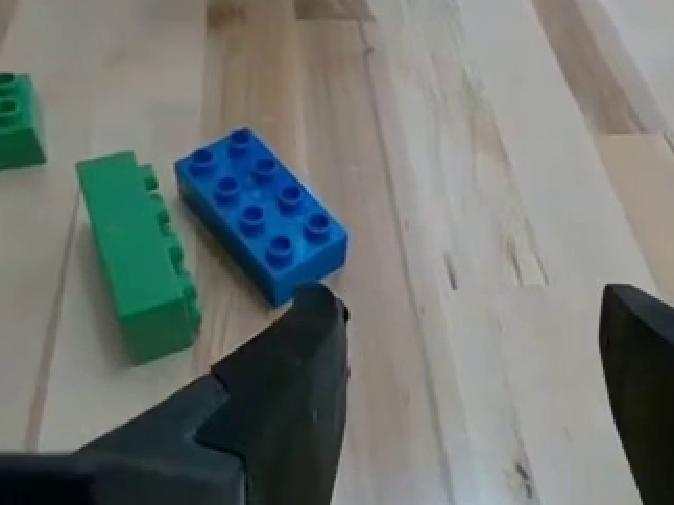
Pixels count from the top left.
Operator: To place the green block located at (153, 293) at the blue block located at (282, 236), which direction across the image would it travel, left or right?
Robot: right
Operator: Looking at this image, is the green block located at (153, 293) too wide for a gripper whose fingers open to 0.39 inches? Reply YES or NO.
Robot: YES
